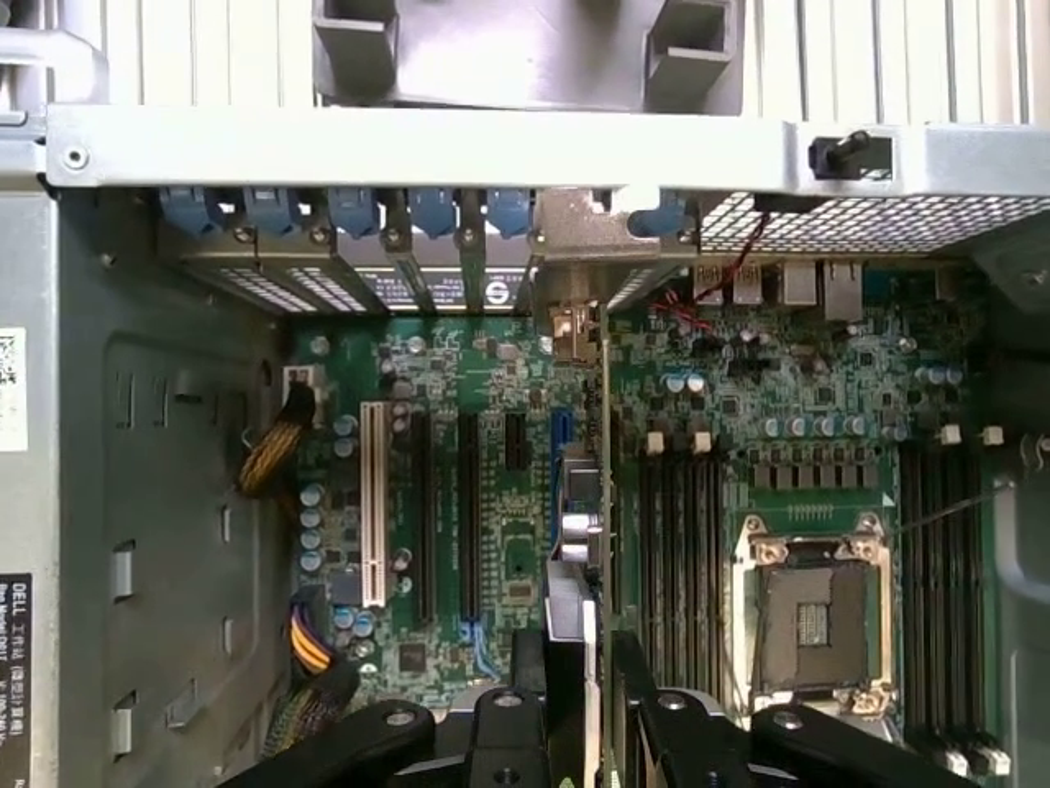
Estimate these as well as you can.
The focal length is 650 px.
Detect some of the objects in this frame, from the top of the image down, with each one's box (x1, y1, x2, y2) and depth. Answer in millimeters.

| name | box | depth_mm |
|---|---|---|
| blue plastic clip | [159, 187, 225, 236] | 160 |
| blue plastic clip | [244, 187, 304, 236] | 162 |
| blue plastic clip | [328, 187, 381, 240] | 163 |
| blue plastic clip | [409, 187, 456, 238] | 165 |
| blue plastic clip | [486, 189, 532, 238] | 166 |
| green motherboard | [290, 271, 1001, 742] | 289 |
| white PCI slot | [359, 402, 389, 607] | 272 |
| black RAM slot | [410, 412, 436, 624] | 277 |
| black RAM slot | [504, 412, 530, 471] | 280 |
| black RAM slot | [458, 414, 482, 621] | 276 |
| black RAM slot | [660, 453, 682, 686] | 290 |
| black RAM slot | [963, 453, 989, 737] | 298 |
| black RAM slot | [638, 455, 661, 670] | 289 |

